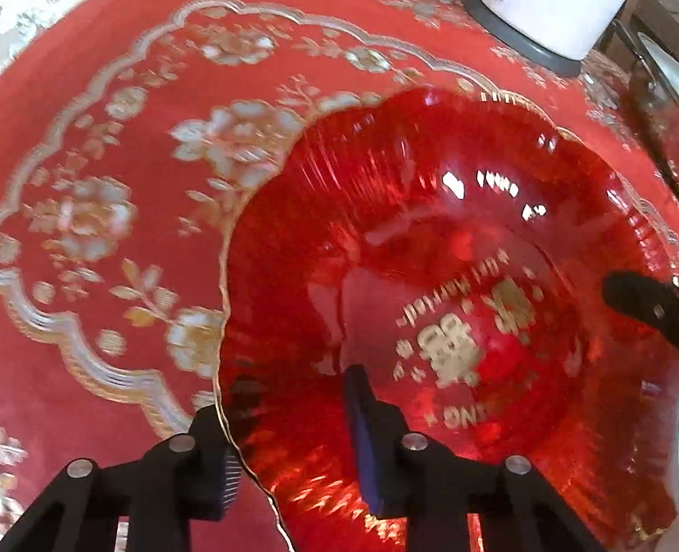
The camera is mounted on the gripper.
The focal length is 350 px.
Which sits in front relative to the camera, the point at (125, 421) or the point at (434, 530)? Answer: point at (434, 530)
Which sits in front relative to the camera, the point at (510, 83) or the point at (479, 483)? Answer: point at (479, 483)
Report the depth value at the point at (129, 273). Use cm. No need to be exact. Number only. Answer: 13
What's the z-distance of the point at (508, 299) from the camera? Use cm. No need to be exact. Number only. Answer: 15
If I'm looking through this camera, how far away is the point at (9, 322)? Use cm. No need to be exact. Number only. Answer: 12
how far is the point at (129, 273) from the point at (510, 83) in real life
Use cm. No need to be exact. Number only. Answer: 28
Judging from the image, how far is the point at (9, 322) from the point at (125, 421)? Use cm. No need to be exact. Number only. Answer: 9
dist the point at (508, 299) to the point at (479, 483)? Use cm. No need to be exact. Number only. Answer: 10
